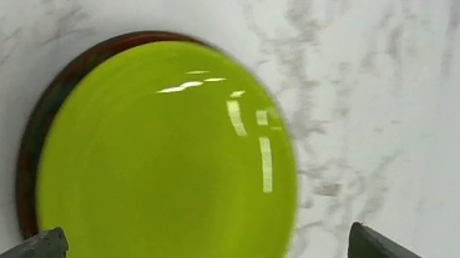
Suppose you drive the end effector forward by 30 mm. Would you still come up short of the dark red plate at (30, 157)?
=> Yes
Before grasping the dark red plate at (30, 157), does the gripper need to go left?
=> Yes
